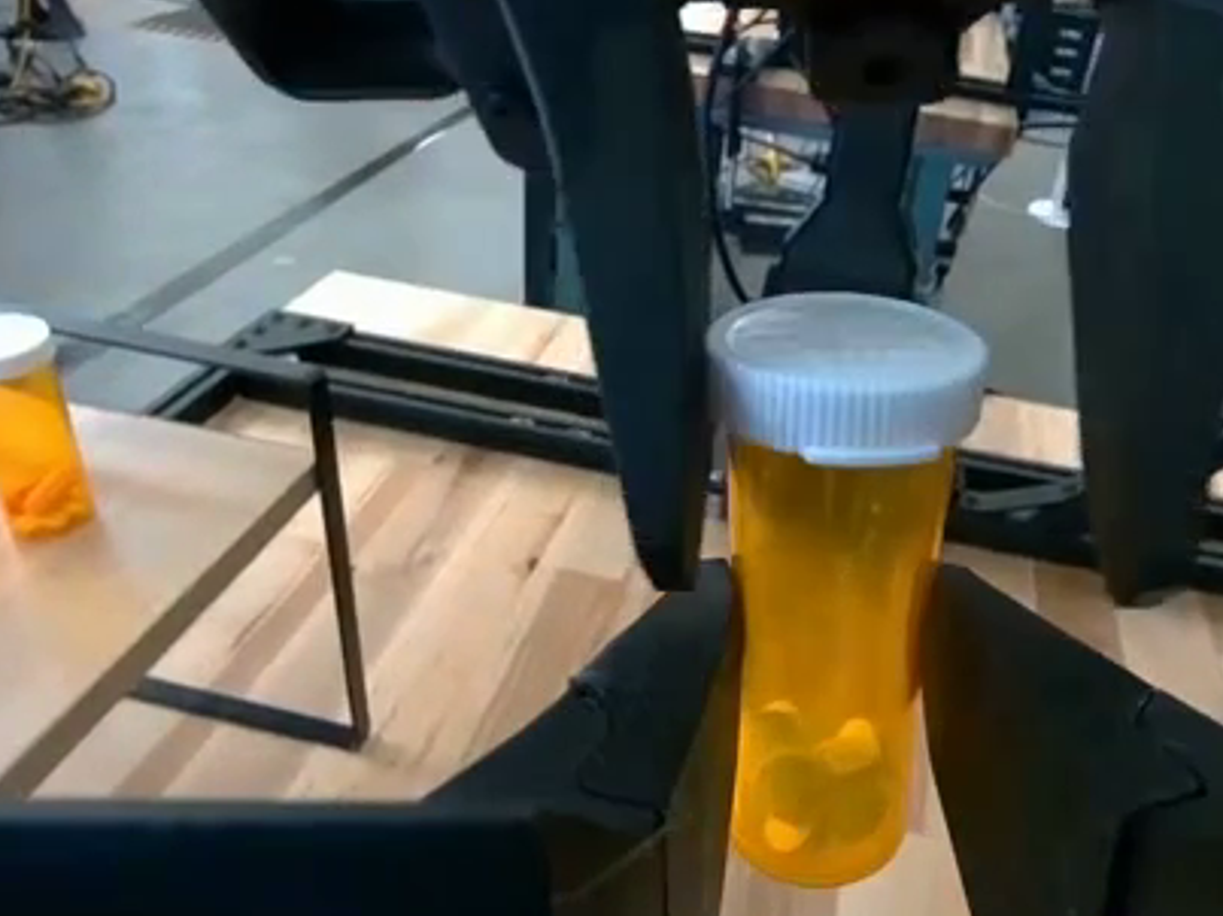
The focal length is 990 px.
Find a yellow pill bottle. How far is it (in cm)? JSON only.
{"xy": [848, 371], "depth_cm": 9.0}
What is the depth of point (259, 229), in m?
2.719
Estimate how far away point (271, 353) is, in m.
0.625
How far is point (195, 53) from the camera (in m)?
3.965
